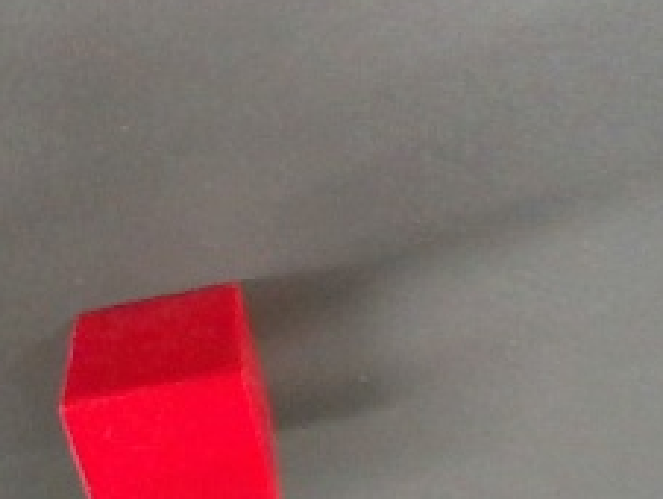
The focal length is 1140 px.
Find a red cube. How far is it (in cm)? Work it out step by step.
Position in the image: (162, 400)
Edge pixels: (72, 437), (262, 399)
Span in pixels = √((262 − 72)² + (437 − 399)²) = 194 px
Physical span ≈ 3.6 cm
Distance = focal length × physical span / span in pixels = 1140 × 3.6 / 194 = 21.2 cm
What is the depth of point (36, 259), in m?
0.240
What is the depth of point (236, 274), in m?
0.241
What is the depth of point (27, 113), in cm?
22.7
